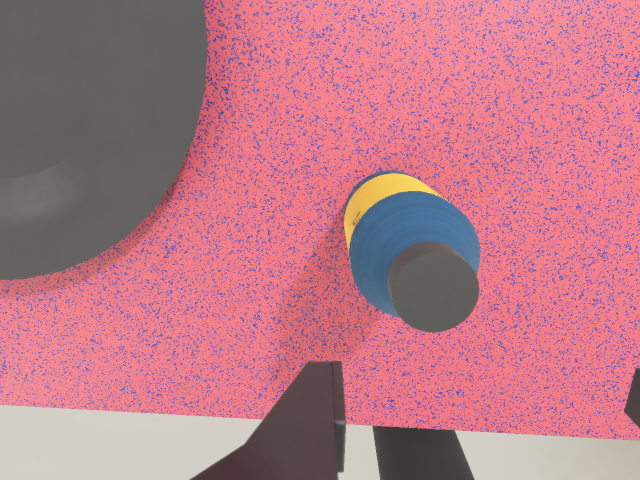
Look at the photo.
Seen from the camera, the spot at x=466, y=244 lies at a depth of 17.6cm.
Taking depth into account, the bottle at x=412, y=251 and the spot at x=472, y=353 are 16.8cm apart.
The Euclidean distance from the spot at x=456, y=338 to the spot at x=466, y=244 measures 13.6cm.
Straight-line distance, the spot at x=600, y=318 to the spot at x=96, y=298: 32.3cm.
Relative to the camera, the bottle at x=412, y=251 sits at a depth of 15.9cm.
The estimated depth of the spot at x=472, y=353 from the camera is 29.6cm.
